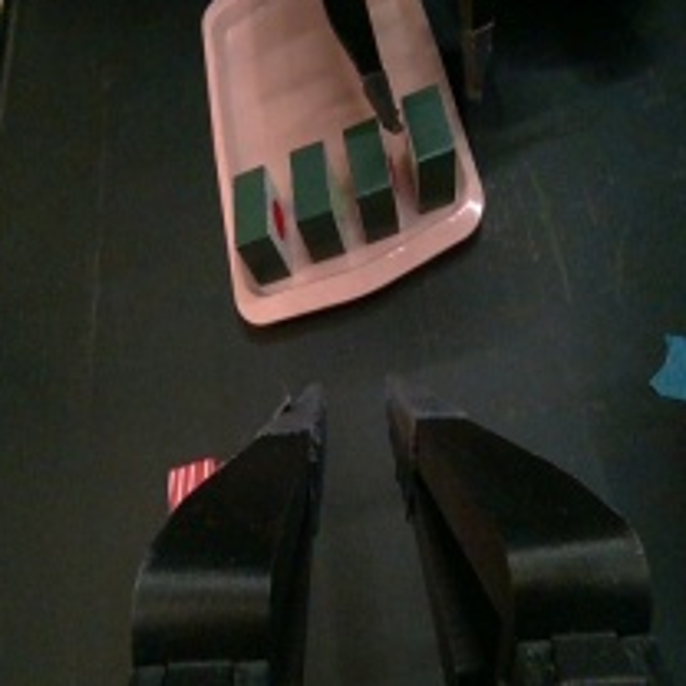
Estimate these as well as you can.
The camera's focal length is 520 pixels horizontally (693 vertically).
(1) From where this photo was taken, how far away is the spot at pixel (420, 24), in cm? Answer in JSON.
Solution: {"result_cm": 34}
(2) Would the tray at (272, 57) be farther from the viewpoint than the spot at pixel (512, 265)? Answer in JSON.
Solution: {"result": true}
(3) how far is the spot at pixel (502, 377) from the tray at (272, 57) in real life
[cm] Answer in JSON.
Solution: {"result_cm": 24}
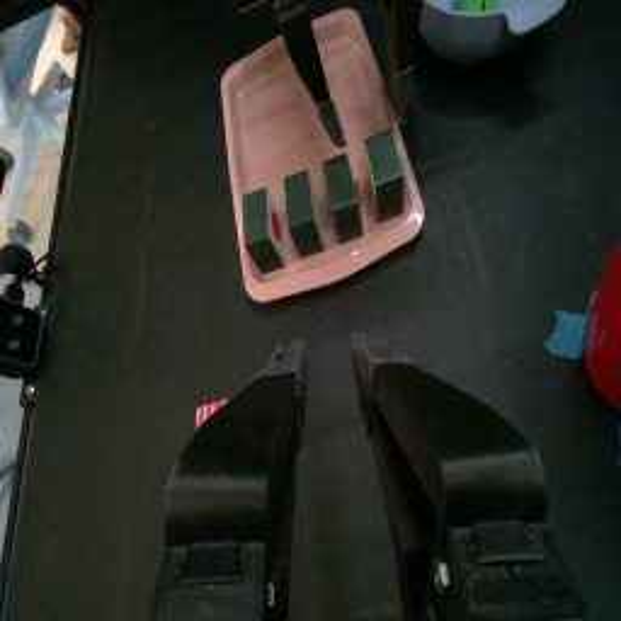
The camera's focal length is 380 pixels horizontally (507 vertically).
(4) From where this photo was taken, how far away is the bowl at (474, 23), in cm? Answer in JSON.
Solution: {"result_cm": 28}
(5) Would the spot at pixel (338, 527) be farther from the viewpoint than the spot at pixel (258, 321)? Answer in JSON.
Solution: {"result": false}
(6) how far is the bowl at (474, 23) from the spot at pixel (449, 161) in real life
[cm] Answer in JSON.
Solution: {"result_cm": 8}
